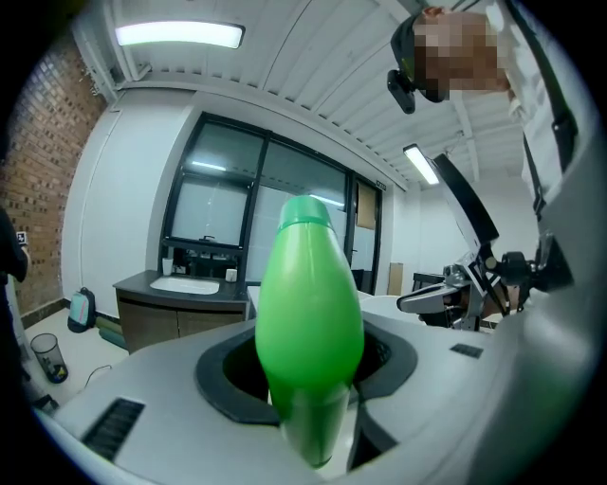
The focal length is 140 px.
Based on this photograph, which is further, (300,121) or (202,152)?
(300,121)

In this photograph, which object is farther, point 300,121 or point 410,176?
point 410,176

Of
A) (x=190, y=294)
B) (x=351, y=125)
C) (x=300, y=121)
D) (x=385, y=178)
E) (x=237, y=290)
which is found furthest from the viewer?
(x=385, y=178)

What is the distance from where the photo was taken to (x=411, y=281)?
2.62 metres

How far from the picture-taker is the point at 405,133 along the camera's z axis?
1.55 meters

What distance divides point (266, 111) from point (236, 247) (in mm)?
1688

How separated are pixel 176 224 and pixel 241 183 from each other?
0.86 metres

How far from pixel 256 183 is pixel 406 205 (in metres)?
3.18

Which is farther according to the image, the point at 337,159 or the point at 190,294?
the point at 337,159

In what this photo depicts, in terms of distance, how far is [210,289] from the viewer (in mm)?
766

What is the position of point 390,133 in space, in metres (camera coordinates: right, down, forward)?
(1.243, -1.601, 1.650)

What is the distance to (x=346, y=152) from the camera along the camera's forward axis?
78.50 inches

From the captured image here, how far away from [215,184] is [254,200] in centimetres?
49.3

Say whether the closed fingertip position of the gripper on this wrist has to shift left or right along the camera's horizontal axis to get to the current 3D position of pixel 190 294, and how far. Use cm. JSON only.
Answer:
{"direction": "left", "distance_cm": 64.0}

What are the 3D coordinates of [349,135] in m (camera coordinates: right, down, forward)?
(0.658, -1.607, 1.860)

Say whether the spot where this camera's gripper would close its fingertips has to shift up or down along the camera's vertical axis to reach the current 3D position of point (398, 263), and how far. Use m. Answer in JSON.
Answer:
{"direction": "down", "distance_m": 0.430}

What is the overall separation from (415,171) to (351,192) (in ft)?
5.16

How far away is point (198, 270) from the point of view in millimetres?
1358

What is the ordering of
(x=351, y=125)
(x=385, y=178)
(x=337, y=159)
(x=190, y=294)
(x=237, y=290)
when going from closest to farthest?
(x=190, y=294)
(x=237, y=290)
(x=351, y=125)
(x=337, y=159)
(x=385, y=178)

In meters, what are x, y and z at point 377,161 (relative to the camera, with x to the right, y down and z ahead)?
(1.261, -1.419, 2.224)

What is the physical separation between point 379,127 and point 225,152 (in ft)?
6.98

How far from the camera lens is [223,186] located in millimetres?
1463

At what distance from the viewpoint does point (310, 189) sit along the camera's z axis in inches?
81.95

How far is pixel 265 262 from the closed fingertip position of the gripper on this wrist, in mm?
1738

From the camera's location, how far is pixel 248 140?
1622mm

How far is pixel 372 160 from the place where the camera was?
215.8 centimetres

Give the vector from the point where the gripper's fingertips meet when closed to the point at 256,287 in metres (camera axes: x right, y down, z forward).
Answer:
(-0.598, 0.504, 1.492)
